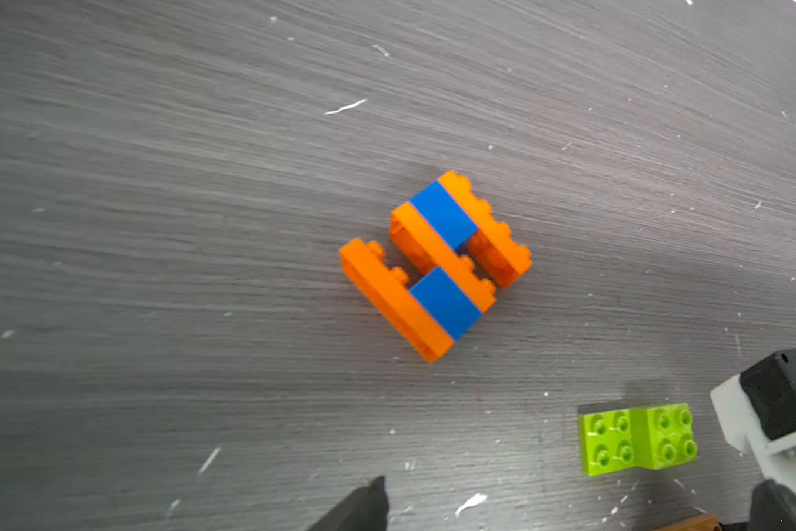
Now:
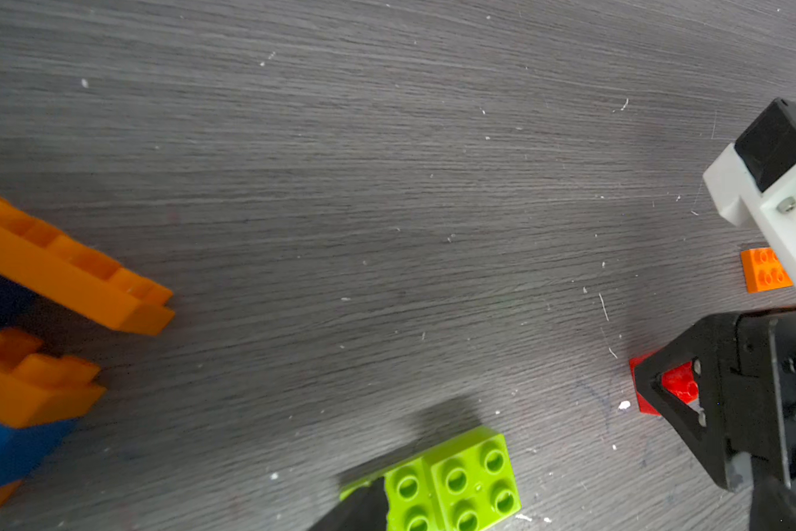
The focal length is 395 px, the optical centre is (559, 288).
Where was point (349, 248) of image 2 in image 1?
[595, 263]
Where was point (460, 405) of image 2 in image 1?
[646, 385]
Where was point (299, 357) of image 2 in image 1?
[564, 323]
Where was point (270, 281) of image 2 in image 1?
[555, 273]
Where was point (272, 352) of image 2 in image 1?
[552, 316]
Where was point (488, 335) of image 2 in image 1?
[665, 342]
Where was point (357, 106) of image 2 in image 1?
[606, 179]
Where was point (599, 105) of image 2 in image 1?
[741, 202]
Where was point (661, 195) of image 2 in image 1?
[781, 274]
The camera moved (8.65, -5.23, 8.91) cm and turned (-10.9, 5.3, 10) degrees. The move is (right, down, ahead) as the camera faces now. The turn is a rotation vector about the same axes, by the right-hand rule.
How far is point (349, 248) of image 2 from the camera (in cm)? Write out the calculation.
In image 1: (595, 263)
Lens distortion: small
With the camera's turn undone = (595, 263) rotated by (10.9, -5.3, -10) degrees = (547, 183)
Shift in x = 547 − 349 = 198 px
Pixels from centre = 547 − 559 = -12 px
Depth = (focal length × move right − pixels from centre × move ahead) / shift = (395 × 8.65 − (-12) × 8.91) / 198 = (3416.75 − (-106.92)) / 198 = 3523.67 / 198 = 17.8 cm
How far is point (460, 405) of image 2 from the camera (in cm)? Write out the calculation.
In image 1: (646, 385)
Lens distortion: small
With the camera's turn undone = (646, 385) rotated by (10.9, -5.3, -10) degrees = (615, 295)
Shift in x = 615 − 460 = 155 px
Pixels from centre = 615 − 559 = 56 px
Depth = (focal length × move right − pixels from centre × move ahead) / shift = (395 × 8.65 − 56 × 8.91) / 155 = (3416.75 − 498.96) / 155 = 2917.79 / 155 = 18.8 cm
